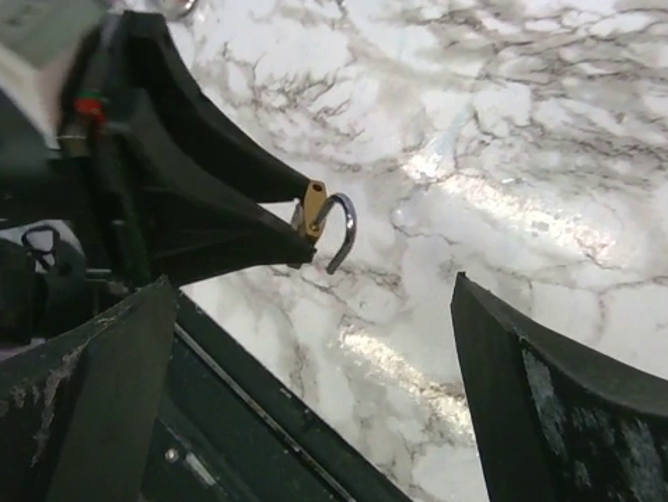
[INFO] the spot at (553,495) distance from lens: 0.084 m
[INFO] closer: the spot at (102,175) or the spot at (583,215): the spot at (102,175)
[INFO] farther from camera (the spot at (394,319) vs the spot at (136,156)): the spot at (394,319)
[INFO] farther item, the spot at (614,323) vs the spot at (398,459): the spot at (398,459)
